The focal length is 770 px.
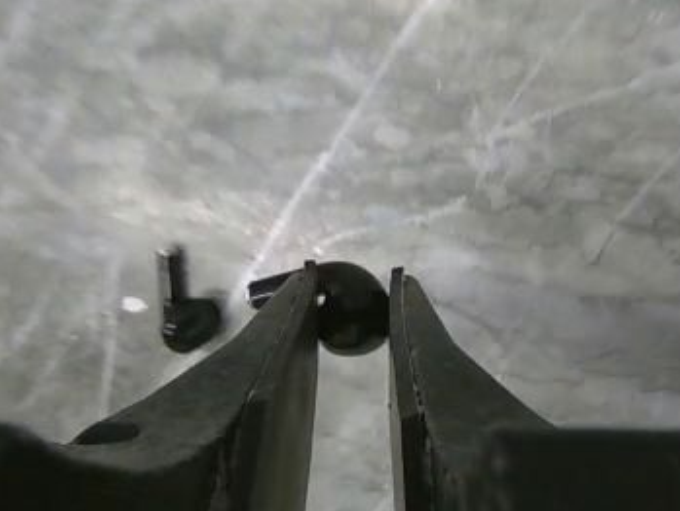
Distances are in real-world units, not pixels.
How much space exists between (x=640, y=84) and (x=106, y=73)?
6.05 inches

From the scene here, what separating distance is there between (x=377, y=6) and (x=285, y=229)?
68mm

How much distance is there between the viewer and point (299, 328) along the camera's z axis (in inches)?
4.52

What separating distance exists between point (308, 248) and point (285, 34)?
0.061 meters

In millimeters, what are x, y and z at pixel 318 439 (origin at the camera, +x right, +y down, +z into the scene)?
(-6, 55, 234)

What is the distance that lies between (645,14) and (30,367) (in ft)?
0.713

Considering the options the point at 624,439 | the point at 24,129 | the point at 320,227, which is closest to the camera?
the point at 624,439

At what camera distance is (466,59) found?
19.9 centimetres

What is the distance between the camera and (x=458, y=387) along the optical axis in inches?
3.58

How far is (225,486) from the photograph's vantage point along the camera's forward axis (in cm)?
6.3

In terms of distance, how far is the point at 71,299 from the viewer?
25.1 cm

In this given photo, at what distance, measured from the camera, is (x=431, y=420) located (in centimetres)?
8.0

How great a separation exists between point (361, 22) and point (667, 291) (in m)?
0.108

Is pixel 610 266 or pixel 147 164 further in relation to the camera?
pixel 147 164

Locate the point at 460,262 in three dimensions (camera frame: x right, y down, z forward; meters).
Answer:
(0.033, 0.002, 0.211)

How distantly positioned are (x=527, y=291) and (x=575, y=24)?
71 mm

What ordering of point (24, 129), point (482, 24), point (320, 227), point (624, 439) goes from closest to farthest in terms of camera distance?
point (624, 439) < point (482, 24) < point (320, 227) < point (24, 129)

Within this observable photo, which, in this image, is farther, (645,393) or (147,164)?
(147,164)

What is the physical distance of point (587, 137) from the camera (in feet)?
0.636

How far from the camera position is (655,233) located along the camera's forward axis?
7.62 inches

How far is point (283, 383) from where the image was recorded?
0.095m

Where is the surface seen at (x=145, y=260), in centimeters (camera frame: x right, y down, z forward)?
(-6.0, 0.1, 24.0)

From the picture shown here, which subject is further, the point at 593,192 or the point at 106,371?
the point at 106,371
